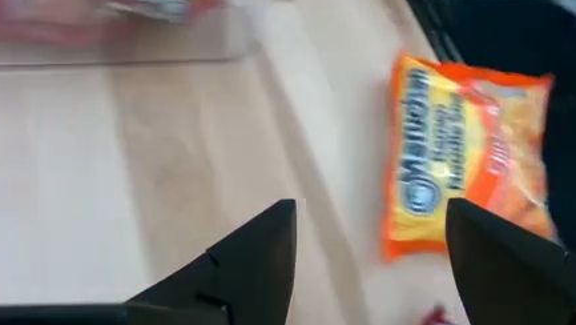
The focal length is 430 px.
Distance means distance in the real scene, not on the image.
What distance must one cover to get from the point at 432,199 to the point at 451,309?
3.05 inches

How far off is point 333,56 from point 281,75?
4.7cm

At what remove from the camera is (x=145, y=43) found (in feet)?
0.963

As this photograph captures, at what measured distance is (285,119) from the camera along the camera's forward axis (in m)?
0.299

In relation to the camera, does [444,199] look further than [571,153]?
No

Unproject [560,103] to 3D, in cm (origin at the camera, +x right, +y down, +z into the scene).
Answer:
(36.8, -8.0, 54.2)

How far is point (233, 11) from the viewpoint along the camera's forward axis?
0.327 m

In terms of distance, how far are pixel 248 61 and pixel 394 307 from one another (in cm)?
19.3

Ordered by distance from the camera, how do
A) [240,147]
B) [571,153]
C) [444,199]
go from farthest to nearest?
1. [571,153]
2. [240,147]
3. [444,199]

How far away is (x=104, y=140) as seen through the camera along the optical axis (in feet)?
0.868

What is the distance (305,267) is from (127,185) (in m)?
0.113

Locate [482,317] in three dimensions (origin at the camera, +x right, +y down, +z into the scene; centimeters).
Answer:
(3.9, 3.1, 8.4)

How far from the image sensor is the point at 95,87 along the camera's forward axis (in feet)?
0.914

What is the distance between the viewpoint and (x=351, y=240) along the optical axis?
27.0cm

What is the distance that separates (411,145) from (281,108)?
97 millimetres

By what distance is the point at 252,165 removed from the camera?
279 millimetres

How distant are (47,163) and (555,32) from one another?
2.087 feet

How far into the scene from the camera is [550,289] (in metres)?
0.061

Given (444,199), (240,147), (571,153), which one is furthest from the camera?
(571,153)

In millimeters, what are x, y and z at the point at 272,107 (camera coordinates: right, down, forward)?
(-10, -39, 301)

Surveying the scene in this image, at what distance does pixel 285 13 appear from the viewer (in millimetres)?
340

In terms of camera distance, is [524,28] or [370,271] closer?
[370,271]
